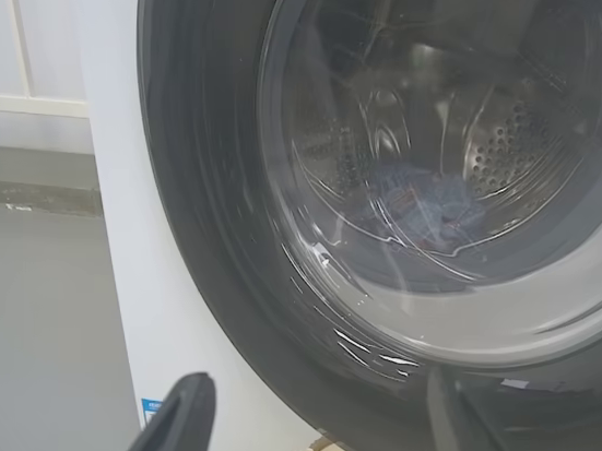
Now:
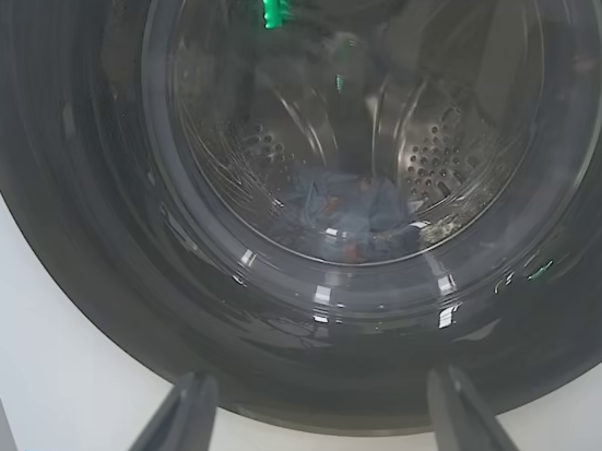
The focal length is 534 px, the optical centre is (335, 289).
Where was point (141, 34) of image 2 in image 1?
[261, 52]
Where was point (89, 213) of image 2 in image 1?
[212, 197]
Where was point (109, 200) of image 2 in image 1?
[228, 187]
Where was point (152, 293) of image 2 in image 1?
[258, 265]
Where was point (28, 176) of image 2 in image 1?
[169, 166]
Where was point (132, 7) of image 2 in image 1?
[256, 31]
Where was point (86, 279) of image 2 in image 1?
[206, 251]
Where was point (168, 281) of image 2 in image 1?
[272, 255]
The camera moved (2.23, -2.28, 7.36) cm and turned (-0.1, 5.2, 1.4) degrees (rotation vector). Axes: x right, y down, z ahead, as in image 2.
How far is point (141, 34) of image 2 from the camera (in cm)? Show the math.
Same point in image 1: (261, 52)
Lens distortion: small
With the camera's turn undone = (261, 52) rotated by (0.1, -5.2, -1.4) degrees = (205, 49)
Parallax in x = 205 − 141 = 64 px
Pixels from centre = 205 − 335 = -130 px
Depth = (focal length × move right − pixels from centre × move ahead) ÷ parallax = (534 × 2.23 − (-130) × 7.36) ÷ 64 = (1190.82 − (-956.8)) ÷ 64 = 2147.62 ÷ 64 = 33.6 cm
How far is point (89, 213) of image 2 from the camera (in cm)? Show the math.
Same point in image 1: (212, 197)
Lens distortion: small
With the camera's turn undone = (212, 197) rotated by (0.1, -5.2, -1.4) degrees = (157, 197)
Parallax in x = 157 − 89 = 68 px
Pixels from centre = 157 − 335 = -178 px
Depth = (focal length × move right − pixels from centre × move ahead) ÷ parallax = (534 × 2.23 − (-178) × 7.36) ÷ 68 = (1190.82 − (-1310.08)) ÷ 68 = 2500.9 ÷ 68 = 36.8 cm
